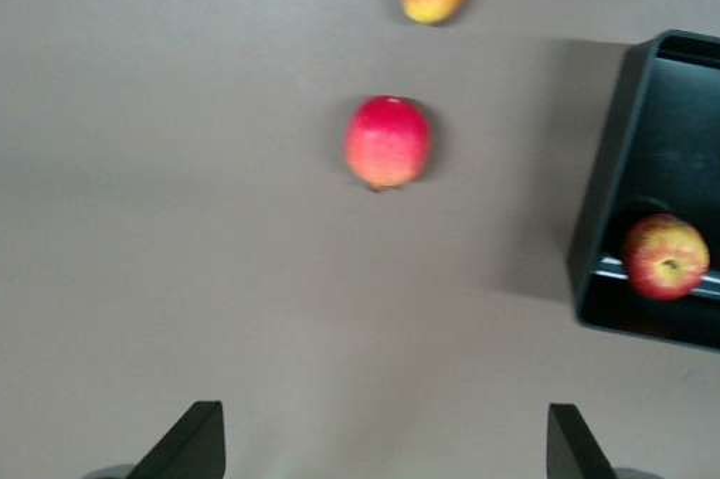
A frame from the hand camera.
Question: Is the apple at <665, 252> narrow enough for the fingers, given they open to 100 millimetres? Write 1 for yes and 0 for no.
Answer: 1

Question: how far and which way, in camera directions (left/right, up/down, forward/back), is the apple at <665, 252> from the shallow glossy black plastic tray at <713, 118>?
Answer: 57 millimetres left / 122 millimetres down / 27 millimetres back.

